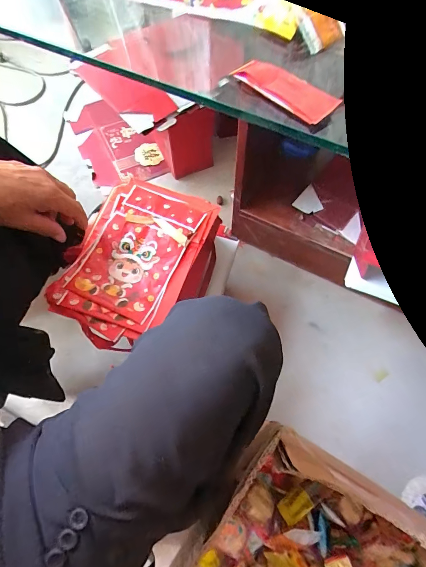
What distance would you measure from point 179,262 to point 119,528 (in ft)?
1.249

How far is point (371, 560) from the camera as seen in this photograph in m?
0.432

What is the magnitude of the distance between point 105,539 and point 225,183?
809mm

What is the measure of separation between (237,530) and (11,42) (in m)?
1.478

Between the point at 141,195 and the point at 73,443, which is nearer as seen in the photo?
the point at 73,443

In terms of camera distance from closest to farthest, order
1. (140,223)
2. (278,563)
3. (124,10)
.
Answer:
(278,563) < (140,223) < (124,10)

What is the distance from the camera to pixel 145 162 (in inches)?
35.93

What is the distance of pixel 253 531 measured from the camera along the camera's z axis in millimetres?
424

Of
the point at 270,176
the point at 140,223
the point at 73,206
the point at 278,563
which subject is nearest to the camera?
the point at 73,206

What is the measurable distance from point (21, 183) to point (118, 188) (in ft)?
0.970

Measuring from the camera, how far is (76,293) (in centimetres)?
50.3

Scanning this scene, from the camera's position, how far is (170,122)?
69.9 cm

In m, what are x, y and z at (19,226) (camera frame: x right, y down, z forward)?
(-0.205, -0.060, 0.334)

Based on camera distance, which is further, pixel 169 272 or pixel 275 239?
pixel 275 239

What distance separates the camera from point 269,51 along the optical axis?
35.3cm

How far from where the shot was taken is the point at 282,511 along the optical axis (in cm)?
42.6

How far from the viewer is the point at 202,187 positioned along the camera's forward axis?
878 mm

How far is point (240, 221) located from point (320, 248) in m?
0.183

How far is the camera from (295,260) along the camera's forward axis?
720 mm

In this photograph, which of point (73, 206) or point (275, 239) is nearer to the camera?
point (73, 206)

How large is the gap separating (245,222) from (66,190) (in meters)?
0.418

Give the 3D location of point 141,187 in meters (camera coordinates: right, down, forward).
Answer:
(-0.134, -0.181, 0.591)

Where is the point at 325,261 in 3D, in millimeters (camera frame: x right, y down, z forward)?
(241, -47, 676)
